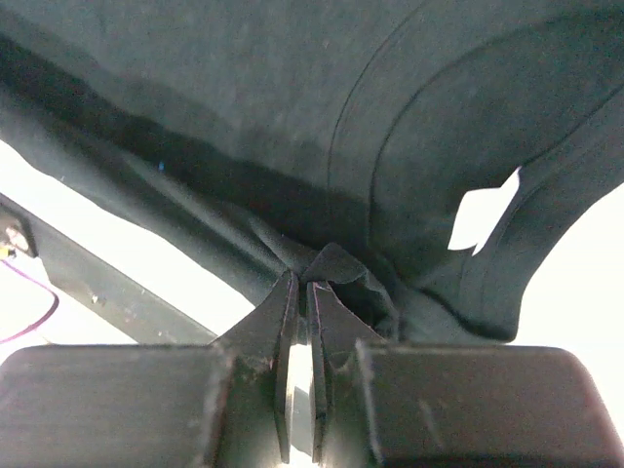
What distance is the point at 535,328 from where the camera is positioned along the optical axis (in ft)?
0.65

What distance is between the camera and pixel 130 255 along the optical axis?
0.34 meters

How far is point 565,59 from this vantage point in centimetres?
13.2

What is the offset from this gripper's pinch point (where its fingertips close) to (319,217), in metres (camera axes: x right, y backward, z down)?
(0.008, -0.060, -0.027)

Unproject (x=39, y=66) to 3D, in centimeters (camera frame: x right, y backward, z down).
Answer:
(-16.6, -23.3, -10.2)

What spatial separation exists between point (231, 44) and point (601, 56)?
146mm

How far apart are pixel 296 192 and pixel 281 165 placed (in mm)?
17

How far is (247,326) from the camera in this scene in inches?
3.53

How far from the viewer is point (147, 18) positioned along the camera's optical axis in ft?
0.61

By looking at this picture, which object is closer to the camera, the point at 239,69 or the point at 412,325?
the point at 239,69

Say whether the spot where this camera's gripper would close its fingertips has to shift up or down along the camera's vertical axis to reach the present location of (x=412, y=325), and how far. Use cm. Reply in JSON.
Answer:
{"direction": "down", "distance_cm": 3.5}

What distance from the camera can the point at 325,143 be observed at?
18.5 cm

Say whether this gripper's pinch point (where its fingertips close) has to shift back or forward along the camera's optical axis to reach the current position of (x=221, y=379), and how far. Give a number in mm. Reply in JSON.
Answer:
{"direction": "back", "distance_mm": 112}

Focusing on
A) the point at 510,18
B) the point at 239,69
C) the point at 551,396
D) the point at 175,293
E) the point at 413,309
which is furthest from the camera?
the point at 175,293

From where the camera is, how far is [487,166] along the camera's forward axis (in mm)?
162

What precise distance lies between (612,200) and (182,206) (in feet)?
0.70

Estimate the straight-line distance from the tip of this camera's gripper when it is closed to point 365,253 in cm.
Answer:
6.7

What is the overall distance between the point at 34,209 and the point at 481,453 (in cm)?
45.5

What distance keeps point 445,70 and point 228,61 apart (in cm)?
10.0

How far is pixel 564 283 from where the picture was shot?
174 millimetres

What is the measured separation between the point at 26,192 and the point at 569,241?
0.44m

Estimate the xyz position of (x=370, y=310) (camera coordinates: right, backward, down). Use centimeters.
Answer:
(3.4, -21.3, 4.3)

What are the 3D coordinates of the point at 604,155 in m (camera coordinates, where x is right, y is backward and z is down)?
(0.110, -0.141, -0.029)

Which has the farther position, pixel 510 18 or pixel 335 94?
pixel 335 94

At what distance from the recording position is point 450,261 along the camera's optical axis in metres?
0.20

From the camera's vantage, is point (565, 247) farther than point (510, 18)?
Yes

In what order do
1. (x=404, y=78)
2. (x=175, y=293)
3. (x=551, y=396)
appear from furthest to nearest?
(x=175, y=293) > (x=404, y=78) > (x=551, y=396)
